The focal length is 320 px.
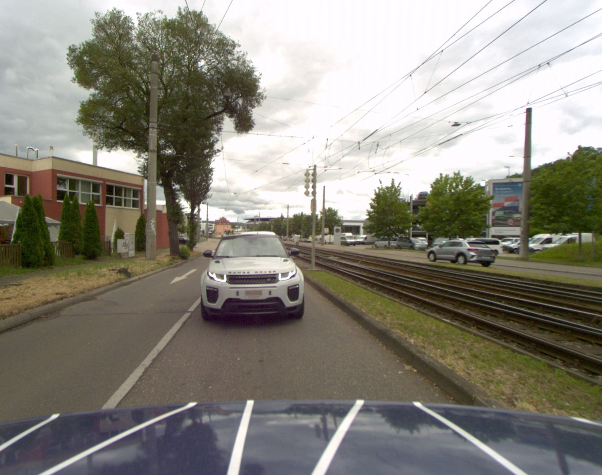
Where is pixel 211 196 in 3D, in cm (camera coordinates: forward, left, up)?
(2707, 779, 353)

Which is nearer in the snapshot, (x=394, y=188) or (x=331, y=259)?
(x=331, y=259)

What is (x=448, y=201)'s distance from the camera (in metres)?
34.5

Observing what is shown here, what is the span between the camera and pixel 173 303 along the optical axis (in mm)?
7951

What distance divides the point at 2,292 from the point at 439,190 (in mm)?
35721

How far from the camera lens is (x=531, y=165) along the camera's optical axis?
2670 centimetres

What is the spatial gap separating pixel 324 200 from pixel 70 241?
165ft

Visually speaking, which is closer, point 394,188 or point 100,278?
point 100,278

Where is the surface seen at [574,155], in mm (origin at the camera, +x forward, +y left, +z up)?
(24891, -17867, 5505)

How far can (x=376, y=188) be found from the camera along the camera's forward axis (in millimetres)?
48078

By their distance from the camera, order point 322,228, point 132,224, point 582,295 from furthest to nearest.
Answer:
point 322,228
point 132,224
point 582,295

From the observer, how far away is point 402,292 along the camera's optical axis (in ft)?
34.7

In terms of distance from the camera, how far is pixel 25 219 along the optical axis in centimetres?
1155

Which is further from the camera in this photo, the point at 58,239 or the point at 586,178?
the point at 586,178

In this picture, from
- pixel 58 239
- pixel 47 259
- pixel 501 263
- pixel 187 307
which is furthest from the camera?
pixel 501 263

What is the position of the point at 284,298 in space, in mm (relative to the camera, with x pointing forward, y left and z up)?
(5262, 312, -991)

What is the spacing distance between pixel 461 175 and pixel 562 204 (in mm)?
11991

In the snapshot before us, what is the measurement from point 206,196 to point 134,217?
7336 mm

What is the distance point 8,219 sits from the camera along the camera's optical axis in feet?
45.2

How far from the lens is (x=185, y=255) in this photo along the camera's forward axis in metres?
20.4

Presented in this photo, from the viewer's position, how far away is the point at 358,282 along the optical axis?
40.5 ft

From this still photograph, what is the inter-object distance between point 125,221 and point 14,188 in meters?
8.20

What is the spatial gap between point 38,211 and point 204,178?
14.7 meters
